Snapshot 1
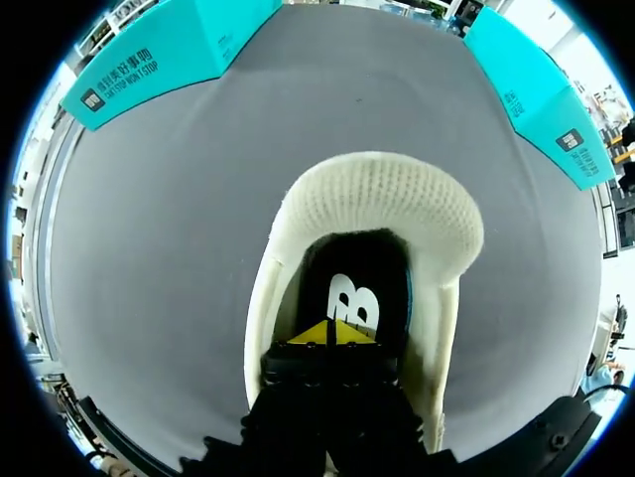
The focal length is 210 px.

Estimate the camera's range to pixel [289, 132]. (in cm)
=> Pixel [289, 132] sits about 15.4 cm away.
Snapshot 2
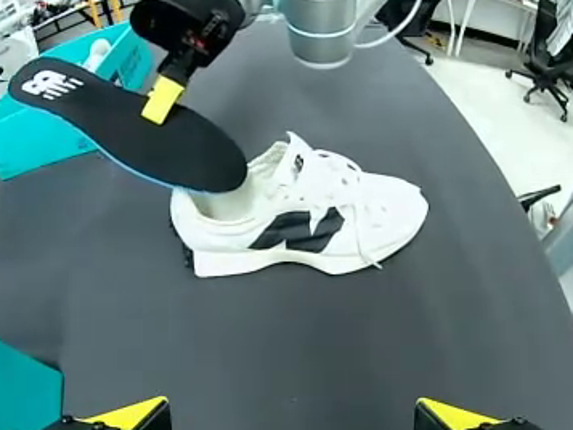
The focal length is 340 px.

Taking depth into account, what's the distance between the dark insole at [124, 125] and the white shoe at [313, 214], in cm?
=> Roughly 19.8 cm in a straight line.
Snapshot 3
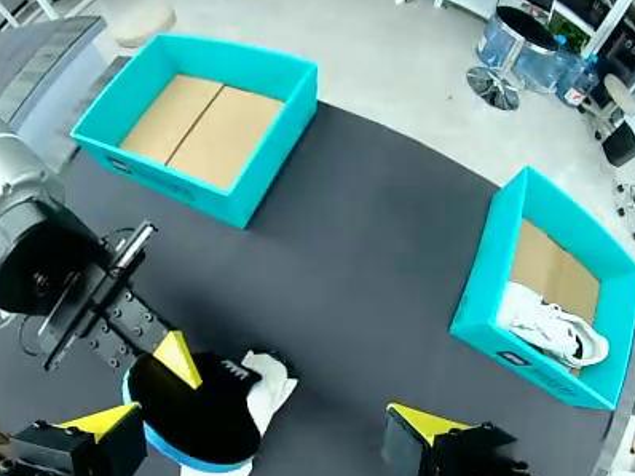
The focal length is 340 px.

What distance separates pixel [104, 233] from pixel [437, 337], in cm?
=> Roughly 65.4 cm.
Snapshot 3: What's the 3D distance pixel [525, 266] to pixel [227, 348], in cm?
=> Close to 58.8 cm.
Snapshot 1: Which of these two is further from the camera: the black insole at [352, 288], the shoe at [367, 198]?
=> The black insole, by depth.
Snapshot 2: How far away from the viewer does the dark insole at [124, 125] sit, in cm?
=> Roughly 26.8 cm from the viewpoint.
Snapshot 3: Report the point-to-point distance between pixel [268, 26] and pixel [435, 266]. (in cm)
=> approx 201.5 cm
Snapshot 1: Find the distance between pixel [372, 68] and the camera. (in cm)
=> 17.2 cm, roughly.
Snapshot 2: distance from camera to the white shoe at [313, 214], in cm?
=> It's roughly 33.6 cm from the lens.
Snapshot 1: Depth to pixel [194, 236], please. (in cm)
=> About 13.9 cm from the camera.
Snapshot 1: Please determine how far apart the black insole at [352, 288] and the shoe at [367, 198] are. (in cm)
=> 6.0 cm or so.
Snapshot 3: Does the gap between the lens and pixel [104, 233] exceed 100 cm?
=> no
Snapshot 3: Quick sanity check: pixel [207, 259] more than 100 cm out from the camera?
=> no
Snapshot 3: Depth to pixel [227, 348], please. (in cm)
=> Its depth is about 51.1 cm.
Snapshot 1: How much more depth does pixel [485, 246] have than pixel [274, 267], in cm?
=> Roughly 7.7 cm farther from the camera.
